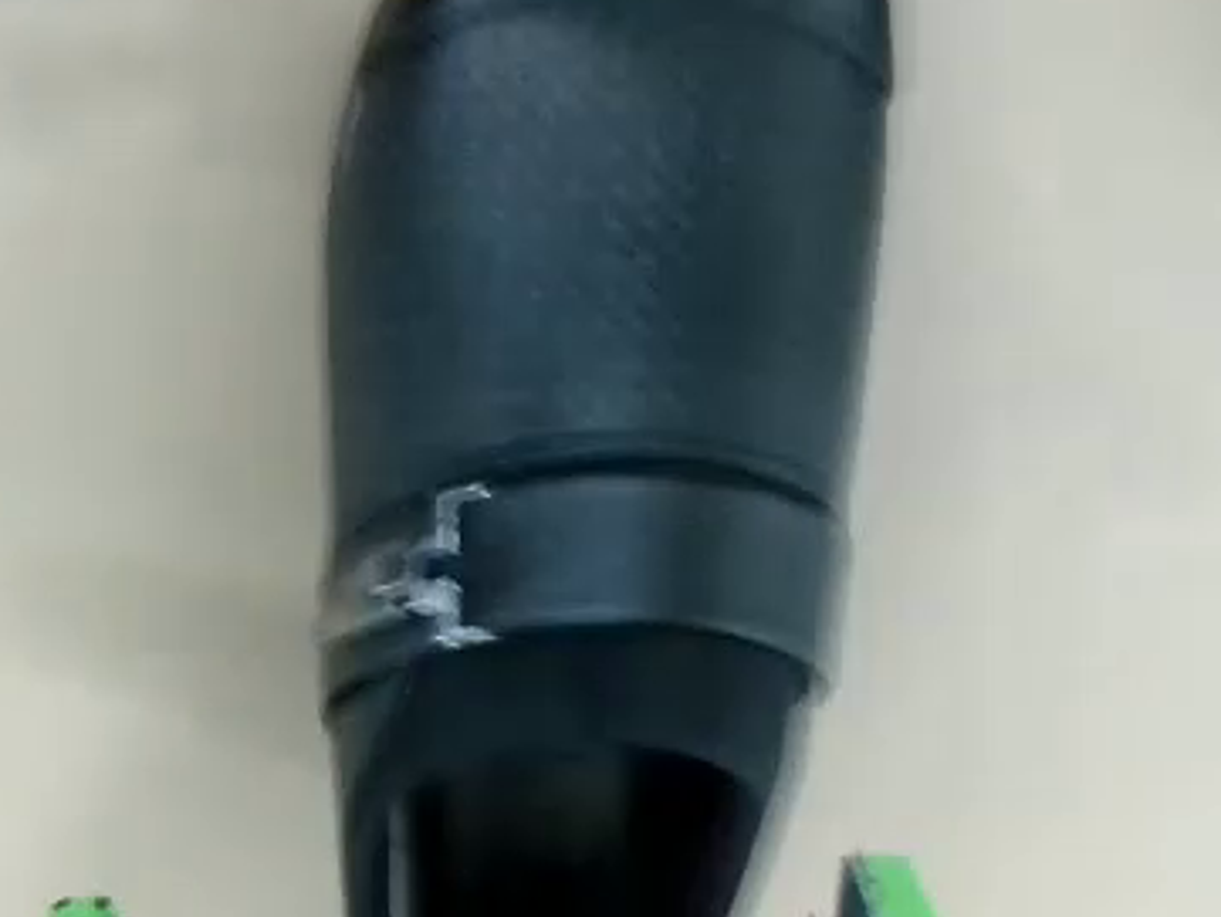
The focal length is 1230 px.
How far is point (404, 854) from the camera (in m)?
0.197
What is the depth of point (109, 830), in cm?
28.8
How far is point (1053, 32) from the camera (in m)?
0.208
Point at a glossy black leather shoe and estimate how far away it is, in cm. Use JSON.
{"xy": [610, 167], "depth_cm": 17.5}
